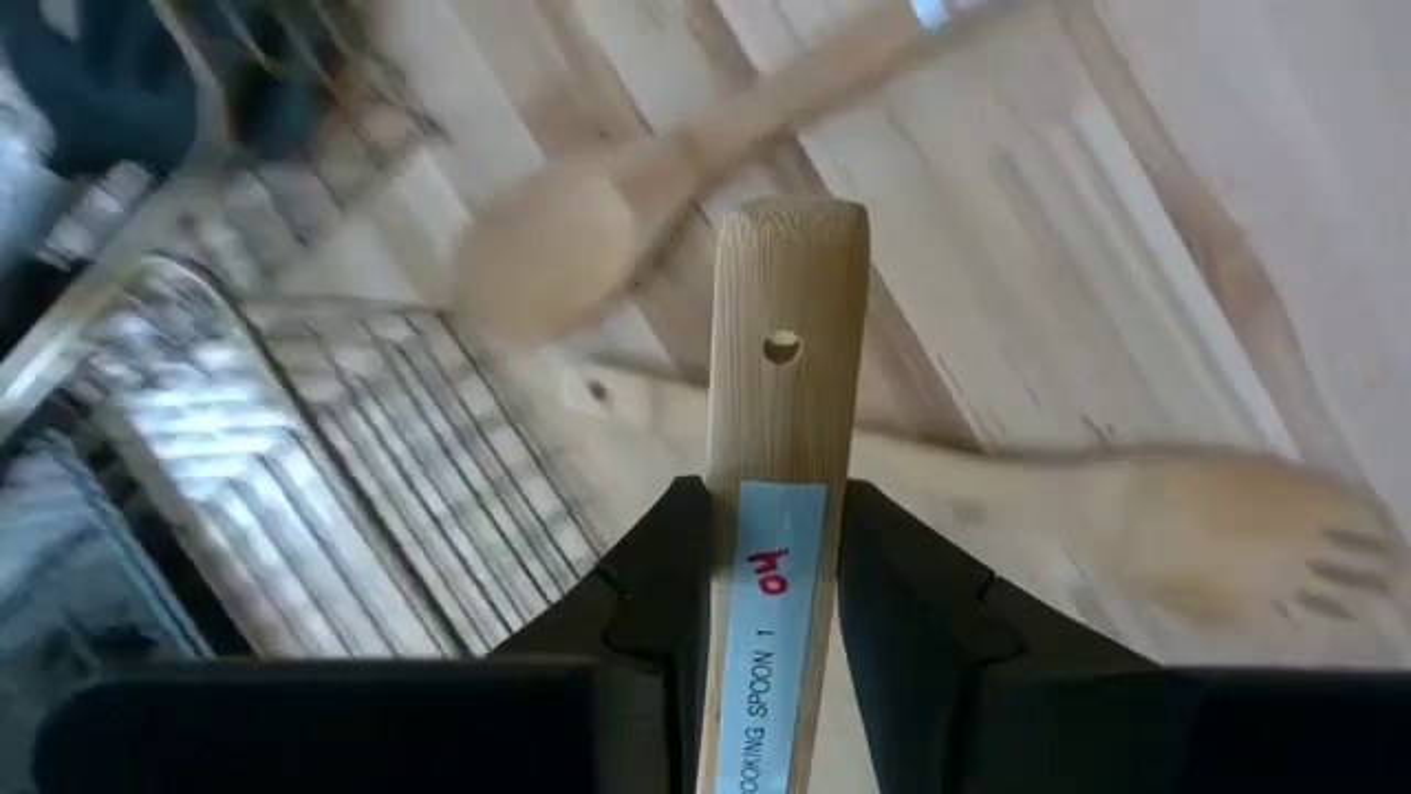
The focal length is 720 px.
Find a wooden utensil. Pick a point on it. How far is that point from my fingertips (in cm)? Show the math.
Where the fingertips would meet: pixel (776, 528), depth ≈ 11.0 cm
Wooden utensil: pixel (796, 263), depth ≈ 8.9 cm
Ahead = object depth − fingertip depth = 8.9 − 11.0 = -2.1 cm
Right of the fingertips ≈ 0.1 cm
Down from the fingertips ≈ -3.6 cm
Distance = √(ahead² + right² + down²) = √((-2.1)² + 0.1² + (-3.6)²) = 4.2 cm
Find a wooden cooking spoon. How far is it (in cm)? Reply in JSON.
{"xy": [561, 241], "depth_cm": 29.7}
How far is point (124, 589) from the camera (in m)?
0.40
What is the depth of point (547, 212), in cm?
29.6
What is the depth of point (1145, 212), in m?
0.23
